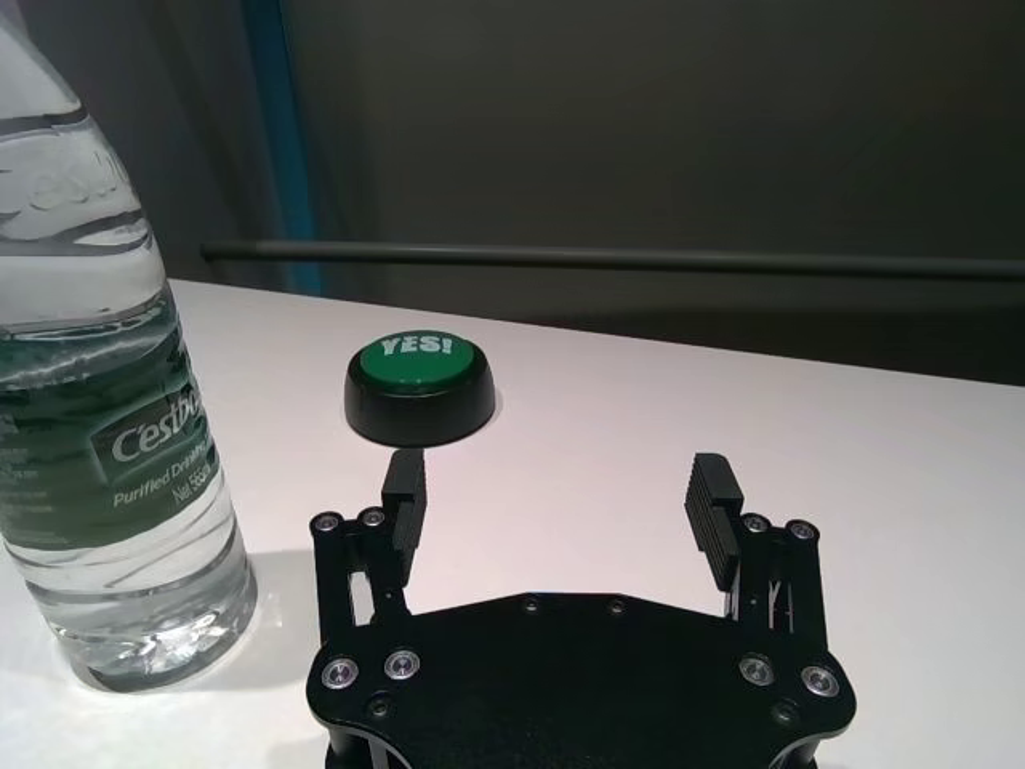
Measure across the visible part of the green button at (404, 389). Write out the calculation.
True span ≈ 8.1 cm
Edge pixels: (345, 389), (494, 389)
Span in pixels = 494 - 345 = 149 px
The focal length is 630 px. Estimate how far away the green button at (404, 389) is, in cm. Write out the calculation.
Depth = focal length · true span / span in pixels = 630 · 8.1 / 149 = 34.2 cm
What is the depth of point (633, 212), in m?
0.719
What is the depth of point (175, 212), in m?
0.704
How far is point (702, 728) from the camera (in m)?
0.093
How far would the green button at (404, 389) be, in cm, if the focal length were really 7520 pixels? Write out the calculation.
Depth = focal length · true span / span in pixels = 7520 · 8.1 / 149 = 408.8 cm
